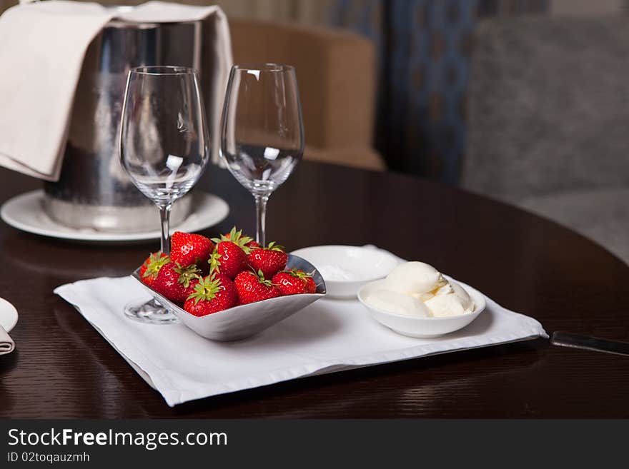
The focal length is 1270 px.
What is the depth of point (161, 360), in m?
0.976
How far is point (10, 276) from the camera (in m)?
1.185
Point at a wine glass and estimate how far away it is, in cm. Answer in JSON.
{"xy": [162, 148], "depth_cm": 106.4}
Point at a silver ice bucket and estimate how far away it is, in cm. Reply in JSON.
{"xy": [99, 127], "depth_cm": 128.1}
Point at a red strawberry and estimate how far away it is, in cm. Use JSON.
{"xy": [211, 295], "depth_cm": 97.3}
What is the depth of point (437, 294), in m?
1.050
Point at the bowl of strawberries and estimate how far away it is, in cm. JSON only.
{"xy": [229, 284], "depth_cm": 97.9}
